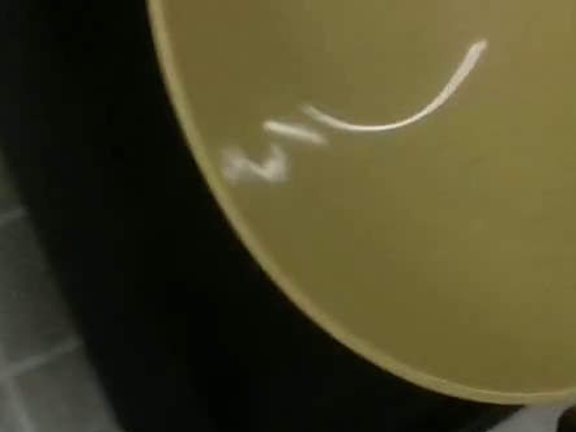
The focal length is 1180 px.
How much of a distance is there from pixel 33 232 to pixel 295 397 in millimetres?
89

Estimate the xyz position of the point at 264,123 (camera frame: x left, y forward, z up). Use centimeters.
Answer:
(0.6, 31.8, 2.5)

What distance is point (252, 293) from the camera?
0.332m

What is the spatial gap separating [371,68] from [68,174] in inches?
3.69

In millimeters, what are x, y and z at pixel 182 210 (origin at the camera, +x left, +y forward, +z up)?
(29, 321, 1)

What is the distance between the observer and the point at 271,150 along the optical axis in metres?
0.316

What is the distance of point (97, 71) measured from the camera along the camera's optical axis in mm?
313

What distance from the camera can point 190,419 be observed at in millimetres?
313

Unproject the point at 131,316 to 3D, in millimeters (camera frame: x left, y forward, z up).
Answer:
(41, 307, -26)

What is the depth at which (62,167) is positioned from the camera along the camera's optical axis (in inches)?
12.09

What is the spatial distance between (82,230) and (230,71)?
0.057 metres

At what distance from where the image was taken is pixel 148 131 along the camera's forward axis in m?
0.318

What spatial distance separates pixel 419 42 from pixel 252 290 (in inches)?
3.47

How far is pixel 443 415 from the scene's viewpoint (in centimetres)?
35.8

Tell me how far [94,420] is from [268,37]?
11.4cm

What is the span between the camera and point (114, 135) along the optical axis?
314 mm

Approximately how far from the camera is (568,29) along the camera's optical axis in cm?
34.7
